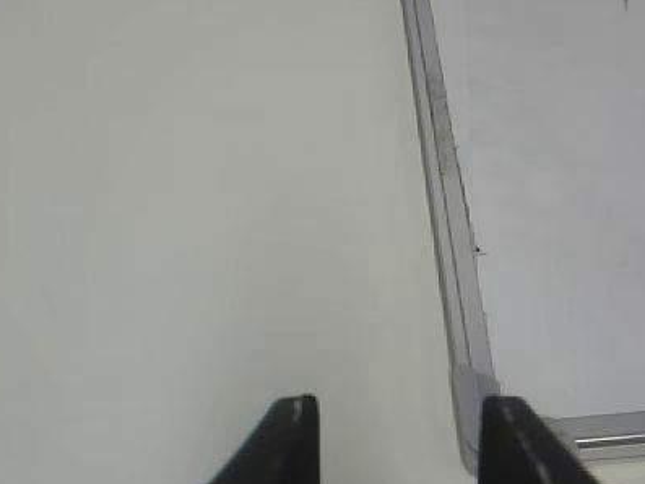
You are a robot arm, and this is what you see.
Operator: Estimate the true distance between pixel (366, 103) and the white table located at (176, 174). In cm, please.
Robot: 12.6 cm or so.
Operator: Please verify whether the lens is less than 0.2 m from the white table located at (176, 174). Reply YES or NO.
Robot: NO
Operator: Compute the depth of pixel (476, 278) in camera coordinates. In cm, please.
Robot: 40.4 cm, roughly.
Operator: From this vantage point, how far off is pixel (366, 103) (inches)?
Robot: 19.9 in or so.
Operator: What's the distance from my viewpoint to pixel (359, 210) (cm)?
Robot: About 45.1 cm from the camera.
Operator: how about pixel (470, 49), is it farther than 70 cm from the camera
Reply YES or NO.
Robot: NO
